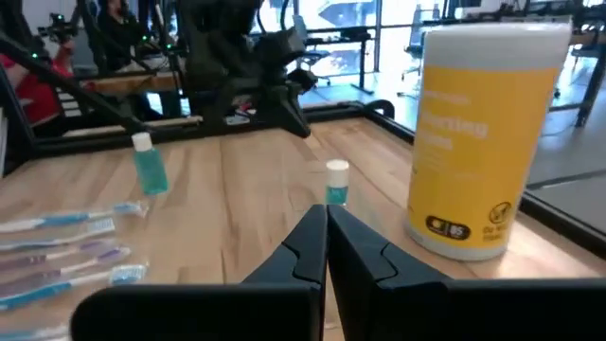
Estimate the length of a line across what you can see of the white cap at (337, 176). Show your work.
True size ≈ 2.7 cm
Endpoints: (337, 159), (337, 187)
Size in the image = 187 - 159 = 28 px
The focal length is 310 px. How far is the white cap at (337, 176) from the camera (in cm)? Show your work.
Distance from the camera = focal length * true size / size in the image = 310 * 2.7 / 28 = 29.9 cm
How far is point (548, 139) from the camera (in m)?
2.650
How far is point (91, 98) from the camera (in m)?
0.598
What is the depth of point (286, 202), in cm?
42.6
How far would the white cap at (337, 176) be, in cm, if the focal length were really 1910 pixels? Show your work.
Distance from the camera = focal length * true size / size in the image = 1910 * 2.7 / 28 = 184.2 cm
